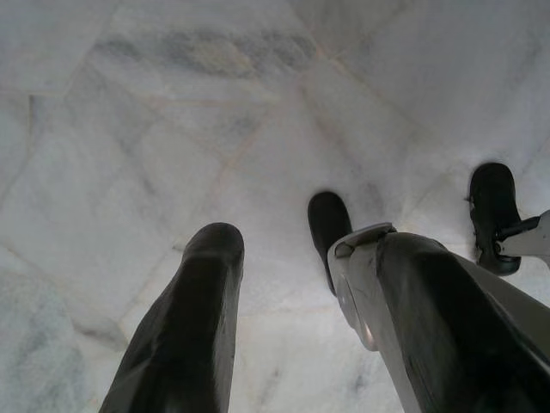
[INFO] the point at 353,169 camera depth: 62 centimetres
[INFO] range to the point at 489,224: 57 centimetres
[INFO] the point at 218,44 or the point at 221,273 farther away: the point at 218,44
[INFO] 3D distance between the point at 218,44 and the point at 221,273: 62 centimetres
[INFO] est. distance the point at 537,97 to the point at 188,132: 61 centimetres
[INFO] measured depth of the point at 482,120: 60 centimetres
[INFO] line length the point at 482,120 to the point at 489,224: 18 centimetres
